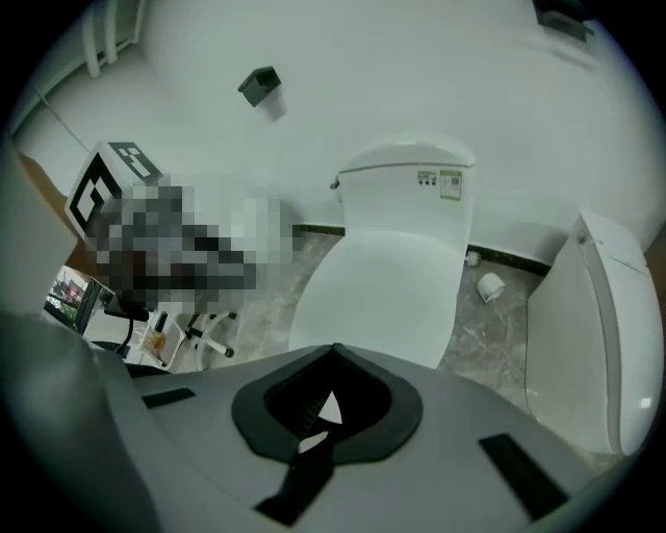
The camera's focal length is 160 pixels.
**Of point x=288, y=191 and point x=223, y=187, which sits deeper in the scene?**
point x=223, y=187

**Quick one: depth of point x=277, y=339 (centimeters)? Digits only.**
85.9

**Estimate the distance that separates point x=220, y=184 and point x=277, y=339. (Unit: centimeters) Digits only.**
148.2

**Report the depth value at point x=220, y=184. (Unit: centimeters) Digits only.**
120.5

**Need depth of point x=257, y=358 from the camera. (Unit: centimeters) Digits only.**
82.2

**Depth of point x=403, y=212 from the viewer (centimeters)? Digits only.**
41.2

**Report the depth value at point x=272, y=259. (Unit: centimeters) Digits only.**
107.1

